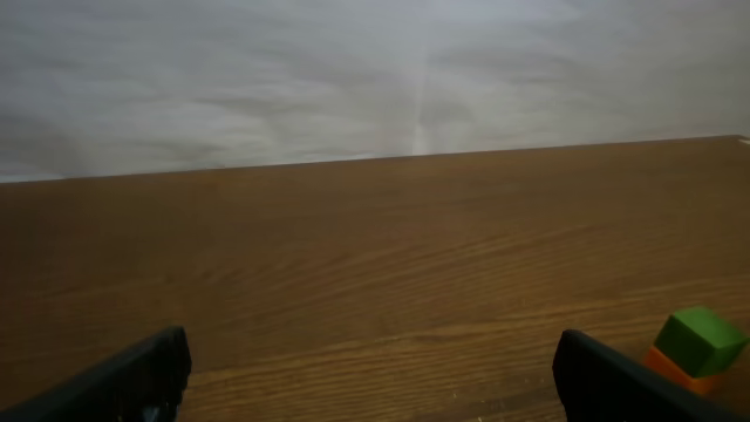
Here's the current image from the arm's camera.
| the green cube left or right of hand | right |
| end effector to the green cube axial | 10 centimetres |
